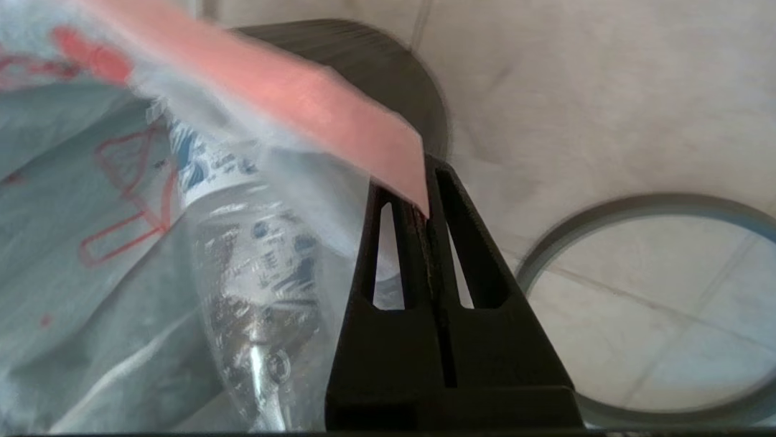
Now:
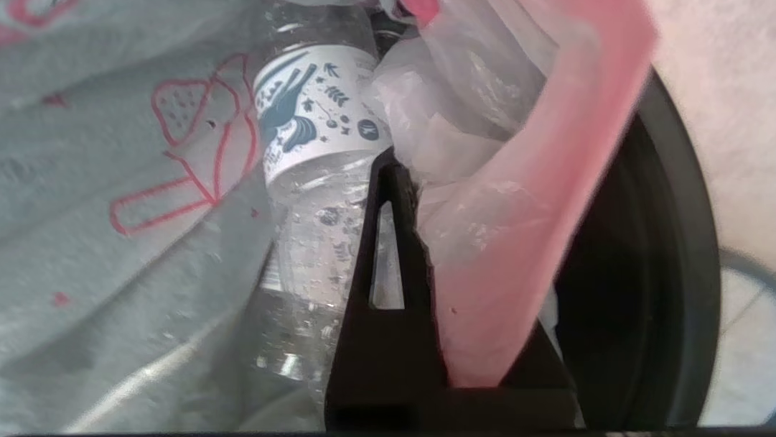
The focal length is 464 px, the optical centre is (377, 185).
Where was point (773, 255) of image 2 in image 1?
[763, 196]
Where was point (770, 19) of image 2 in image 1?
out of view
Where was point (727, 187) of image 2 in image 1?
[697, 132]
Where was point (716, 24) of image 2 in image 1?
out of view
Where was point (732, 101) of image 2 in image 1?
[684, 44]
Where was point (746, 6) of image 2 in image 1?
out of view
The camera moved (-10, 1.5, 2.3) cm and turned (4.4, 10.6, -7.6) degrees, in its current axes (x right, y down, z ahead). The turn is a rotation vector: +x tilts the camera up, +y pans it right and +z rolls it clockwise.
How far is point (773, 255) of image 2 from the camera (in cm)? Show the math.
Match in image 1: (763, 196)
Lens distortion: small
Corrected for the turn = (763, 196) rotated by (-4.4, -10.6, 7.6) degrees = (632, 268)
Parallax in x = 632 − 773 = -141 px
Pixels from centre = 632 − 377 = 255 px
Depth = (focal length × move right − pixels from centre × move ahead) / parallax = (464 × (-10) − 255 × 2.3) / (-141) = (-4640 − 586.5) / (-141) = -5226.5 / (-141) = 37.1 cm
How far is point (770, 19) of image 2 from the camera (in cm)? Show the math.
Match in image 1: out of view, so can't triangulate
Depth ≈ 31.4 cm
